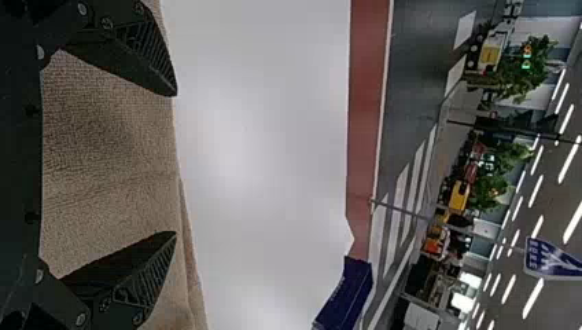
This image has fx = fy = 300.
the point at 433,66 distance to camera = 182.1 in.
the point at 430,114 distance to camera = 207.0 in.
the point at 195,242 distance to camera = 11.9 in.
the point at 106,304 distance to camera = 5.3 in.
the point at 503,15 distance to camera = 351.0 in.
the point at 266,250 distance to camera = 16.4 in.
